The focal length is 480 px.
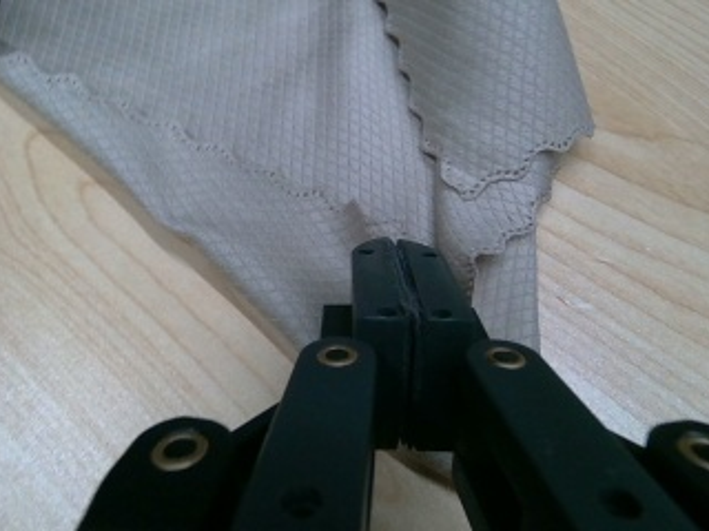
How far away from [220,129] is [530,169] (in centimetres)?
8.1

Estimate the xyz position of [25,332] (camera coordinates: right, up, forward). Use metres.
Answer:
(-0.071, -0.015, 0.103)

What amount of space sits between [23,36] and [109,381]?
103 mm

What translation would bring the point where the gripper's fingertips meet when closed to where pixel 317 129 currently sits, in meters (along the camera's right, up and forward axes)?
(-0.018, 0.040, 0.007)

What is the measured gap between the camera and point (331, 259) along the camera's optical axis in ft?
0.325

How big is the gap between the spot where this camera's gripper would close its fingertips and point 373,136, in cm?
4.1

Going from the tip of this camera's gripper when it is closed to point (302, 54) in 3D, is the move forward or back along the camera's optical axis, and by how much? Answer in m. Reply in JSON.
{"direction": "forward", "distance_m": 0.029}

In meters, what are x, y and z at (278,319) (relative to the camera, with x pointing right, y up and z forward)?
(-0.016, -0.011, 0.098)

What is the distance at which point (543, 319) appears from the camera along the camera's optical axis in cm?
11.2

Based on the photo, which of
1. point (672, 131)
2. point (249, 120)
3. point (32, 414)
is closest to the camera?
point (32, 414)

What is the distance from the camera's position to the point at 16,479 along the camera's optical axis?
0.093 metres

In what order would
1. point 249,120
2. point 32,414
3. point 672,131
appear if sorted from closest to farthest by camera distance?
1. point 32,414
2. point 249,120
3. point 672,131

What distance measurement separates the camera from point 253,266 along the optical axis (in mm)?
97

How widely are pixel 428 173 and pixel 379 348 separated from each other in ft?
0.217

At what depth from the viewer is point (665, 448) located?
5.6 cm

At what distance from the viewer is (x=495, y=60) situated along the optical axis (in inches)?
5.17

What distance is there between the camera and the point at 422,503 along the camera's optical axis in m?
0.098

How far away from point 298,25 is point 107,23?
0.172 ft

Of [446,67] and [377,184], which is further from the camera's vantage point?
[446,67]

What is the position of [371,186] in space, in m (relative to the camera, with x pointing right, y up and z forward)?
(0.004, 0.018, 0.110)

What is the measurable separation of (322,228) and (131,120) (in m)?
0.053

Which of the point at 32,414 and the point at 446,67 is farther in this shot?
the point at 446,67

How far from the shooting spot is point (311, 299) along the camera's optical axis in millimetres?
95

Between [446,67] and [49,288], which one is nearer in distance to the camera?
[49,288]

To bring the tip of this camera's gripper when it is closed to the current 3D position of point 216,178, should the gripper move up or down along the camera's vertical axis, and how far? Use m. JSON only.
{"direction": "up", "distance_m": 0.026}

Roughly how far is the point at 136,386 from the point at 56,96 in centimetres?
7.4

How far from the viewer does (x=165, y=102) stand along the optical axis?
118mm
